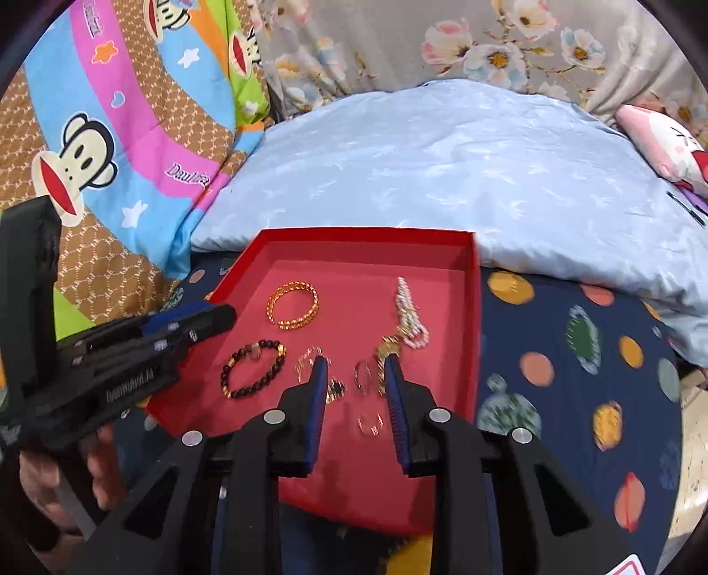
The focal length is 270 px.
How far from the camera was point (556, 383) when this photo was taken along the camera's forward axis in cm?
17.1

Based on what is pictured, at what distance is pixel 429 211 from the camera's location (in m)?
0.291

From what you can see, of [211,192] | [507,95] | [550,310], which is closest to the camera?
[550,310]

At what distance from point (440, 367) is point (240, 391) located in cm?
17.4

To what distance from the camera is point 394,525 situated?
0.436 ft

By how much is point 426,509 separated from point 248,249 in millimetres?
300

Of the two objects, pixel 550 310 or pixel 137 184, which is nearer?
pixel 550 310

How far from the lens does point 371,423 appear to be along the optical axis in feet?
0.619

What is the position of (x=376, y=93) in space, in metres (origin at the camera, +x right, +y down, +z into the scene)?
(0.073, -0.712, 0.762)

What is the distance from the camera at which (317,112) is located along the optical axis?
714 mm

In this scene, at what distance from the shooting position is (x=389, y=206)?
0.312m

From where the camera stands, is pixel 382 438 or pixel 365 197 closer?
pixel 382 438

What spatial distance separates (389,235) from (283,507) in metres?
0.256

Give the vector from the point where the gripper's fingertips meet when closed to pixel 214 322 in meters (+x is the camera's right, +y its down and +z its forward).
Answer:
(-0.089, -0.021, 0.026)

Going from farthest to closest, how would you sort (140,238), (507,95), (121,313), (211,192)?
(507,95)
(211,192)
(140,238)
(121,313)

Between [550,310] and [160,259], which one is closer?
[550,310]

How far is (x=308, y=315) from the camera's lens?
0.263 m

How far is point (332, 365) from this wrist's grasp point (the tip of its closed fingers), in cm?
10.4

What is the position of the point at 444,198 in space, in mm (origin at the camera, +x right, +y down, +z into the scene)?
(107, -119, 303)

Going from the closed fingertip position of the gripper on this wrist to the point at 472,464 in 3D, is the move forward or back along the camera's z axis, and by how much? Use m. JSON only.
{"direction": "back", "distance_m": 0.074}

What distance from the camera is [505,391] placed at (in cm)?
18.0

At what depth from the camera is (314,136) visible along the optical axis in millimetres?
580

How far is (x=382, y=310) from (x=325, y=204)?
0.174m

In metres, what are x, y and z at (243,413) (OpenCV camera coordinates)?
(-0.098, 0.101, 0.210)

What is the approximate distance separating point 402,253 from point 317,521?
250 millimetres

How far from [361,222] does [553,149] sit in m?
0.459

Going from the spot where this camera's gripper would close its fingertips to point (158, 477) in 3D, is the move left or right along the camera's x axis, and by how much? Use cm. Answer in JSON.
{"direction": "left", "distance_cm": 5.0}
